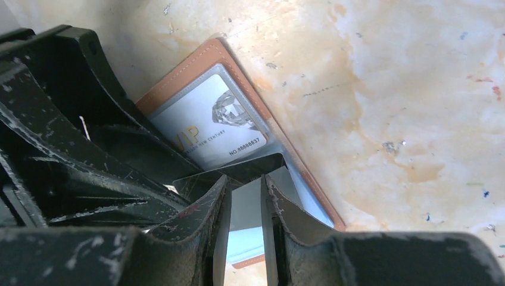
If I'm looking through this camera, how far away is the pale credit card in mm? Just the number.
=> 166
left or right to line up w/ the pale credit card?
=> left
